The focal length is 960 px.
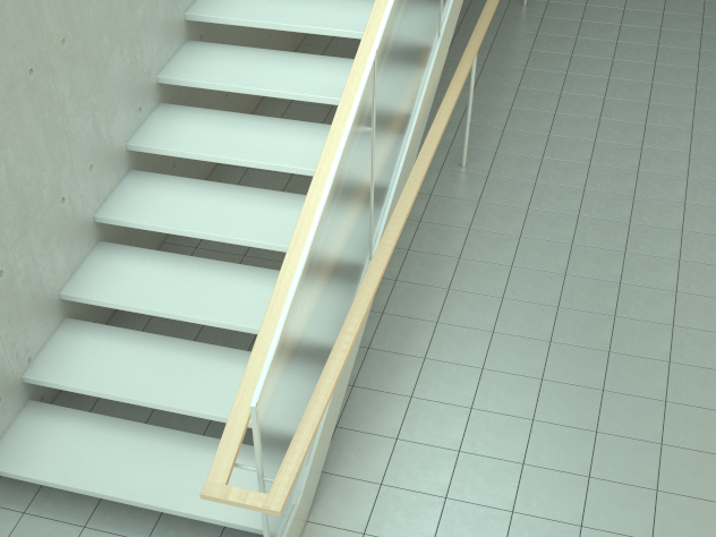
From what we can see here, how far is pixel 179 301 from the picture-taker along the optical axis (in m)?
4.98

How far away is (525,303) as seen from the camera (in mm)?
5773

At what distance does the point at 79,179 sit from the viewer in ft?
16.9

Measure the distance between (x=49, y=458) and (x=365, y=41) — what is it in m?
2.45

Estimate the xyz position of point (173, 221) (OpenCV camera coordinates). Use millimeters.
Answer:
(-983, -239, 5283)

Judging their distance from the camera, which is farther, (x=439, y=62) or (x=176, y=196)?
(x=439, y=62)

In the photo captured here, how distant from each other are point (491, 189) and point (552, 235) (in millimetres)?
622

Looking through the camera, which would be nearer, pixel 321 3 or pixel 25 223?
pixel 25 223

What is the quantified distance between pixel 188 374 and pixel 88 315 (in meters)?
0.94

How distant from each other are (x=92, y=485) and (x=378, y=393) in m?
1.60

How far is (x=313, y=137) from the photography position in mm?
5662

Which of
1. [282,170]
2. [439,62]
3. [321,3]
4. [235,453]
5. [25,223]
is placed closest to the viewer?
[235,453]

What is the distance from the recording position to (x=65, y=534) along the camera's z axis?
14.2 feet

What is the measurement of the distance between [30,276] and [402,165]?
200 cm

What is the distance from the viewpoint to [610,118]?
7521 millimetres

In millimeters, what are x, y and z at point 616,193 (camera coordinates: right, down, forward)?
(1703, -464, 6717)

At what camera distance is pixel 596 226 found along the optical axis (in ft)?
21.0

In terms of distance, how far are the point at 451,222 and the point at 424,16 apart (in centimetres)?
149

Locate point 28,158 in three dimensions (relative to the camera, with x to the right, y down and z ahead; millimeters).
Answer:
(-1537, -500, 4662)

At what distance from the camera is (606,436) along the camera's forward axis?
489 cm

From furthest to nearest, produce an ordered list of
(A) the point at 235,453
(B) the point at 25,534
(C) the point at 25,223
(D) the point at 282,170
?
(D) the point at 282,170, (C) the point at 25,223, (B) the point at 25,534, (A) the point at 235,453

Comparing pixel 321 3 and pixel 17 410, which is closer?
pixel 17 410

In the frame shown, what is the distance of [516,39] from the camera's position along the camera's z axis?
8578 mm
